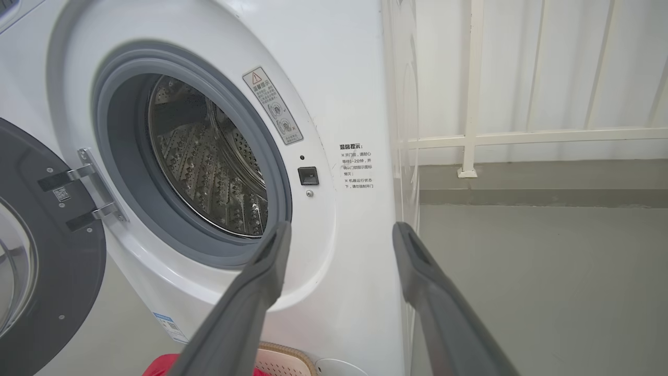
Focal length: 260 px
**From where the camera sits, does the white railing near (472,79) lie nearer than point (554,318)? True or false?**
False.

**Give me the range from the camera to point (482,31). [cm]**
70 cm.

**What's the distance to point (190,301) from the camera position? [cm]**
46 cm.

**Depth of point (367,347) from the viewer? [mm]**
348 mm.

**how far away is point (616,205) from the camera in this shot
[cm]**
78 cm.

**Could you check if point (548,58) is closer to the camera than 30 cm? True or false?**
False.

